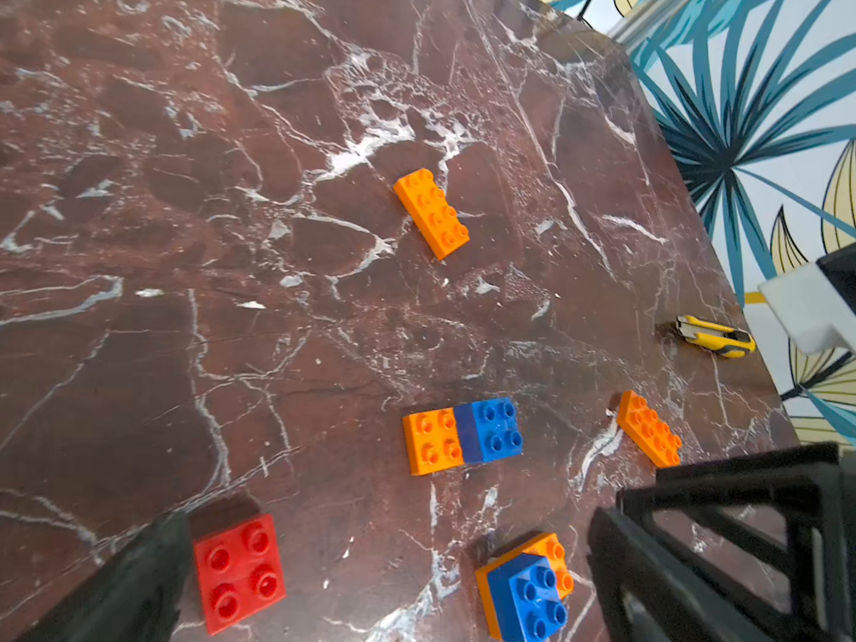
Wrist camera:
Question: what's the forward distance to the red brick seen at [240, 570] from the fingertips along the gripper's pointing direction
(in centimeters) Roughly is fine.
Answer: approximately 4 cm

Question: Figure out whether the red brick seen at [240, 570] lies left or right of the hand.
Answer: left

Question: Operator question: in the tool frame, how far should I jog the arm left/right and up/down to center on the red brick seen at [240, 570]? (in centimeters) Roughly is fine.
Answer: 6 cm left / 8 cm down

